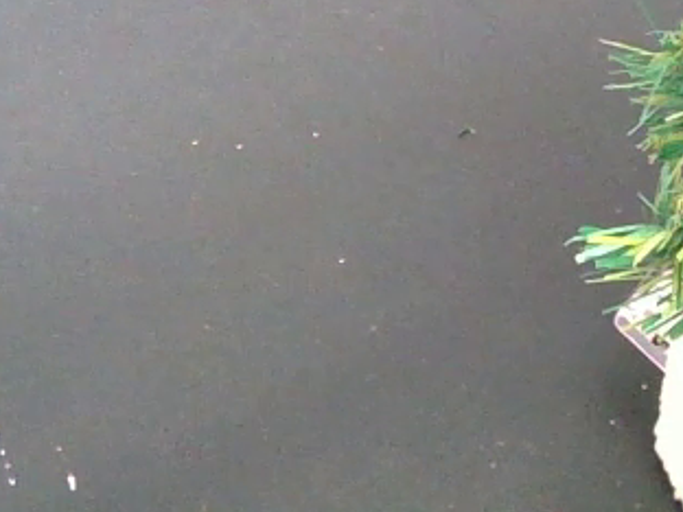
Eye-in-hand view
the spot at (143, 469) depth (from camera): 0.320 m
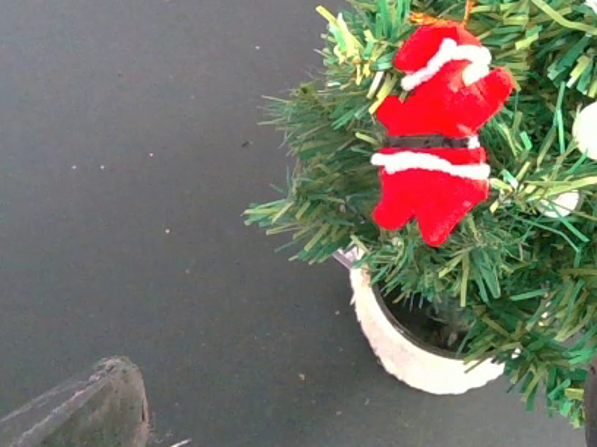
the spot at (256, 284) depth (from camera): 0.387 m
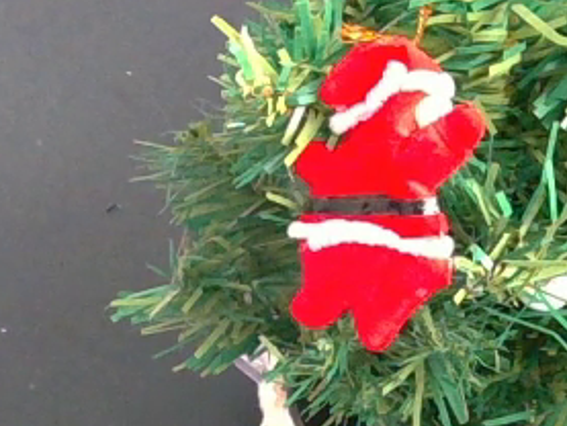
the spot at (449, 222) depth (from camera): 0.153 m
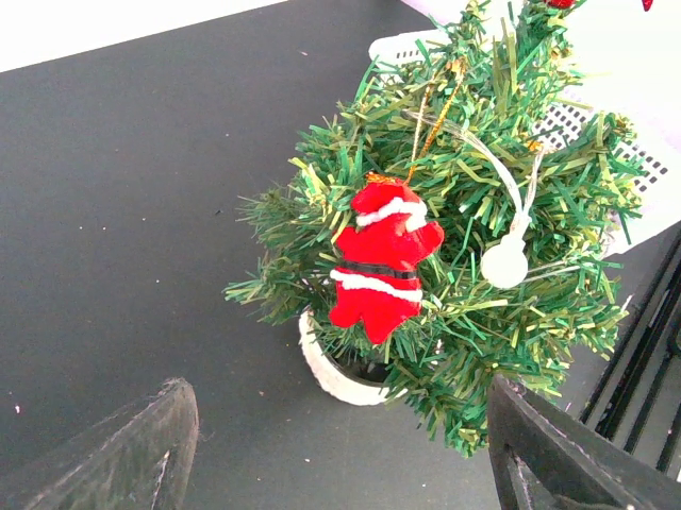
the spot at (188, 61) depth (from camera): 0.571 m
